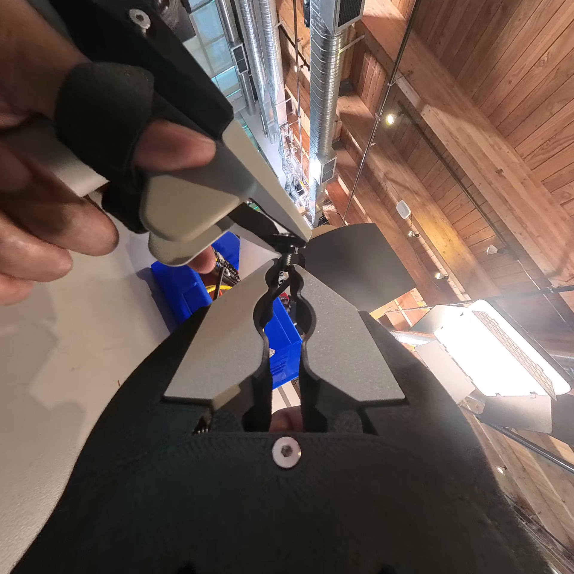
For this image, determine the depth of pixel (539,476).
396 centimetres
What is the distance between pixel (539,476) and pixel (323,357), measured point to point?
646 centimetres
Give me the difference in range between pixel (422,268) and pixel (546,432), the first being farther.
408 centimetres
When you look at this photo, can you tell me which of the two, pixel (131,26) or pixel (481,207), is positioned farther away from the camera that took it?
Pixel (481,207)
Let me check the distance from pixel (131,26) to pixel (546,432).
71 centimetres
